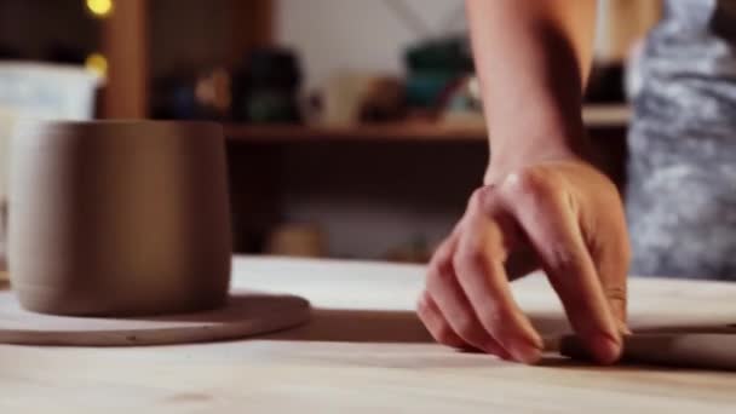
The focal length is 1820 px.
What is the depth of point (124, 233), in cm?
91.5
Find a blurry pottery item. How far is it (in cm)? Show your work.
Location: (120, 218)
Edges: (11, 216), (229, 220)
Apparent size = sqrt((229 - 11)^2 + (220 - 216)^2) = 218 px
Actual size ≈ 11.0 cm
Depth = focal length * actual size / apparent size = 1820 * 11.0 / 218 = 91.8 cm
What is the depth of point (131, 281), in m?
0.919
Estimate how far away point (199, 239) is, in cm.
93.8
